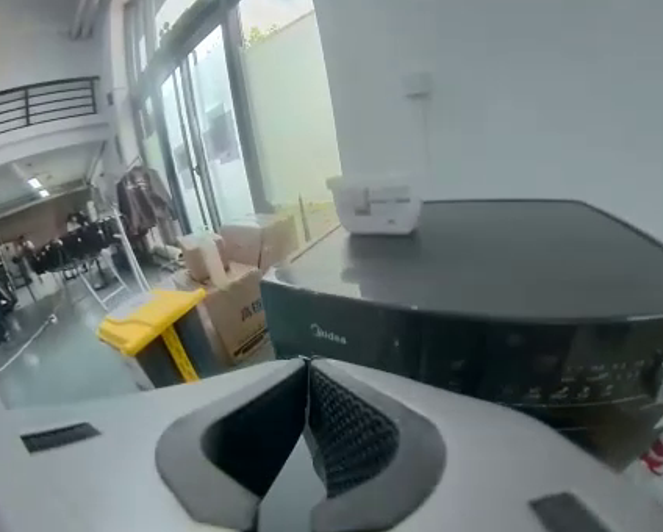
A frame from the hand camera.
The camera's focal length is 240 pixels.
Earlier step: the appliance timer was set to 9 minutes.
Q1. Assess if the surface at (447, 269) is at a larger distance from the camera than the surface at (463, 107). Reply YES or NO.
A1. NO

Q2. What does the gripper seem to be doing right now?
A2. It seems to be facing a dark Midea appliance with its jaws closed, perhaps getting ready to use it.

Q3. quick q: the control panel @ (499, 349) under 10cm from the cam? Reply YES or NO.
A3. NO

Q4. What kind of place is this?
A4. It looks like a large indoor workspace with tall windows and a balcony railing.

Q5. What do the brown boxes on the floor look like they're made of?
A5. Cardboard.

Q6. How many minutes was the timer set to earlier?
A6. The timer was set to 9 minutes.

Q7. i need the depth for the surface at (523, 186)
[centimeters]
A7. 70.0cm

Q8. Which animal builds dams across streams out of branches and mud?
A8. Beavers build dams out of branches and mud.

Q9. Let me check the distance from the control panel @ (499, 349) to the surface at (527, 268). [centimeters]
A9. 11.3cm

